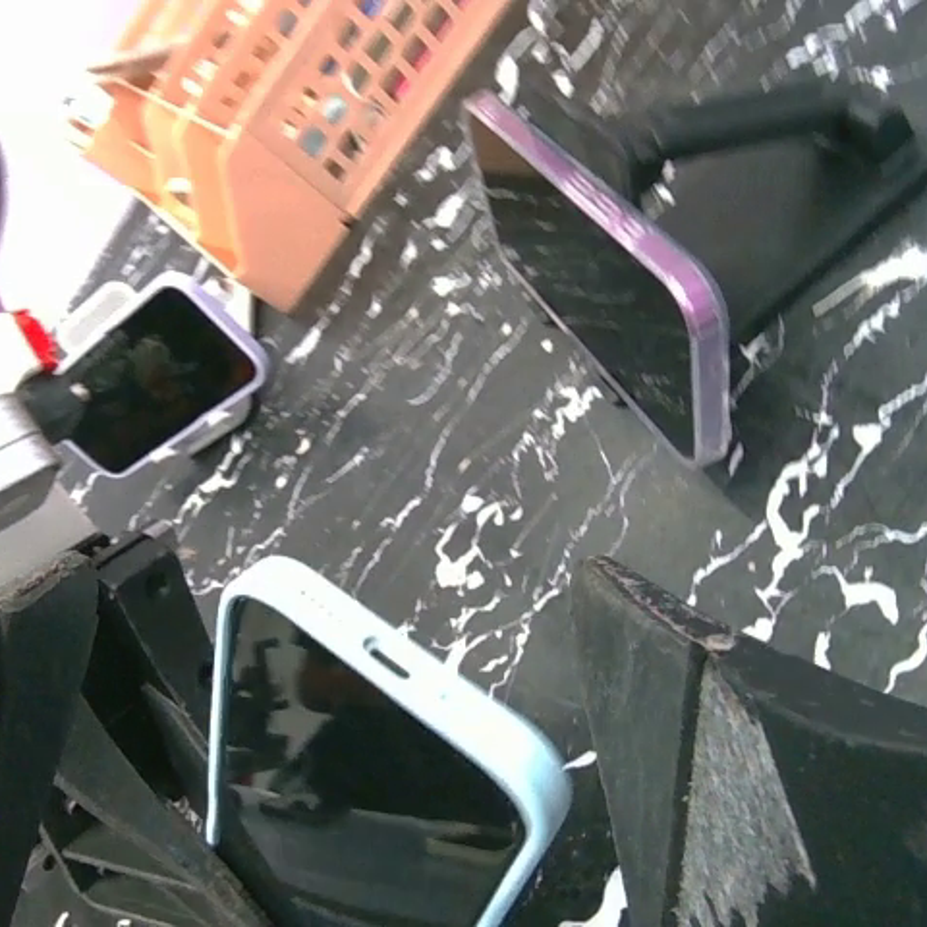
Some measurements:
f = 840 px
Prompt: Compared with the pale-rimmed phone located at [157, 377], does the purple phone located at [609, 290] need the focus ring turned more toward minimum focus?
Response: Yes.

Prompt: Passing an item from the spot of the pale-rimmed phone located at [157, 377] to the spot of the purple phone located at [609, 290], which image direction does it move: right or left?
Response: Right.

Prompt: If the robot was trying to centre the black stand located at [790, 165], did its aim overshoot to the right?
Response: No.

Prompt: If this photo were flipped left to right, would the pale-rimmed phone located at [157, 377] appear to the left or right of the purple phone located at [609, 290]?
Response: Right.

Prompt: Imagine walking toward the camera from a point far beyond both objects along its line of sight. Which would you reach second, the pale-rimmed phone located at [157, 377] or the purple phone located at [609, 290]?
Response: The purple phone.

